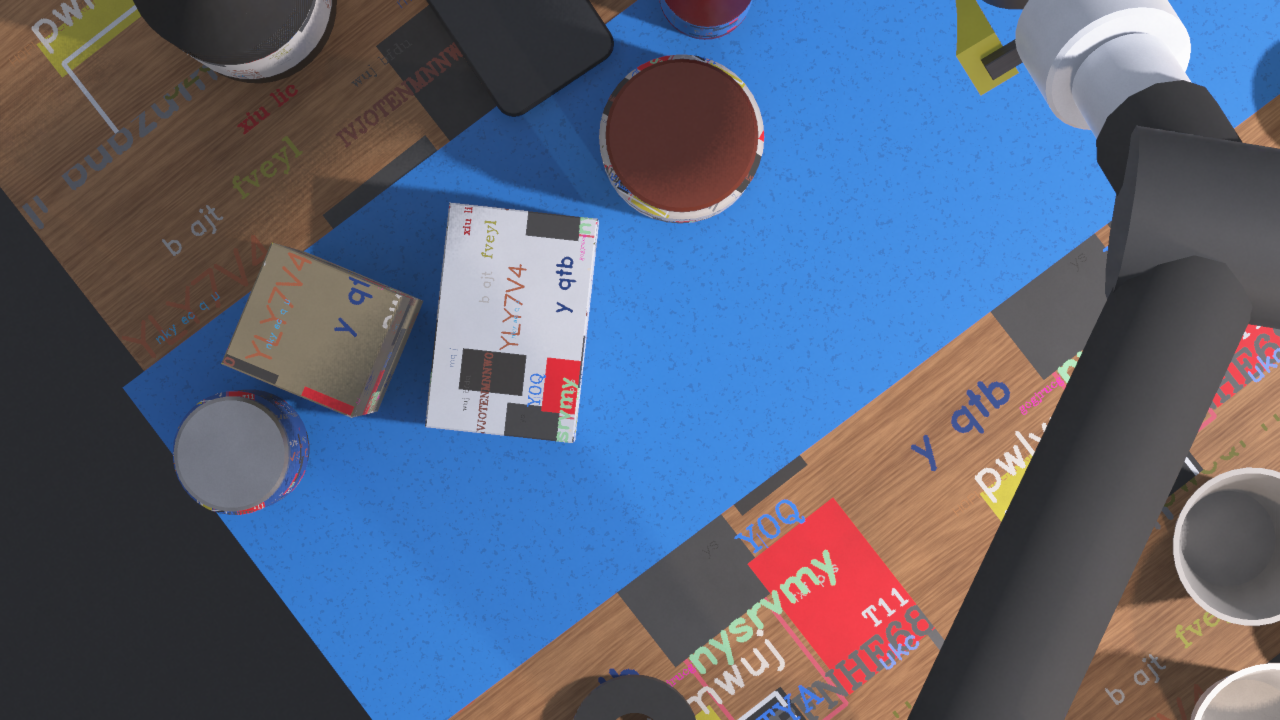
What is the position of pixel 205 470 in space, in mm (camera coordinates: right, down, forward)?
(-227, 58, 2228)

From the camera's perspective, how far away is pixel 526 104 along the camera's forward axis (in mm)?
2332

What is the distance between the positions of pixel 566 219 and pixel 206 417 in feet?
0.720

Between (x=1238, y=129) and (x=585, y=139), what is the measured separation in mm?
359

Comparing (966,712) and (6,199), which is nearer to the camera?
(966,712)

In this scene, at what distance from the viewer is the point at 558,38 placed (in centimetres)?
233.2

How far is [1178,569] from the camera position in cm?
224.5

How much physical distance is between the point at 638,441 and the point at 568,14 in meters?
0.237

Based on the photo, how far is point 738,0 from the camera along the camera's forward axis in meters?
2.217

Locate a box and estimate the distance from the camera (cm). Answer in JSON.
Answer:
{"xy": [322, 331], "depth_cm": 212.8}

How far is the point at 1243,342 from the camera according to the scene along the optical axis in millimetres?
2342

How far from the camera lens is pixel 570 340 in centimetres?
227.4

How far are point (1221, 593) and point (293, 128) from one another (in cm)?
56.7

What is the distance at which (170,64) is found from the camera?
2.342m

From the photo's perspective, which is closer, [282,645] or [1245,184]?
[1245,184]

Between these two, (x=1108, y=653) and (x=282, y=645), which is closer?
(x=1108, y=653)

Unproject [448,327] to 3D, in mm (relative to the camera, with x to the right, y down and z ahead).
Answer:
(-102, -17, 2274)

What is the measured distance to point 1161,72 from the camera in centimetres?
198.9
